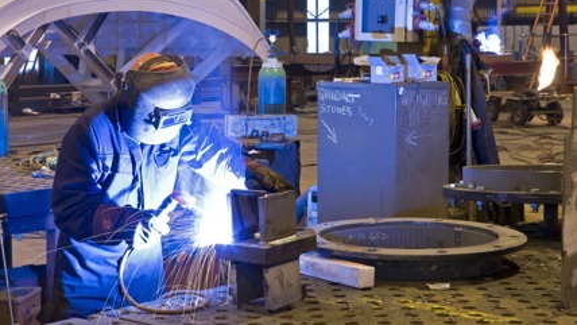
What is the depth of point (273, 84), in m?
6.219
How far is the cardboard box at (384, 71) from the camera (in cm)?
365.6
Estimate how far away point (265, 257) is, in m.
2.283
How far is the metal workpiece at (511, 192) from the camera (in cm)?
313.5
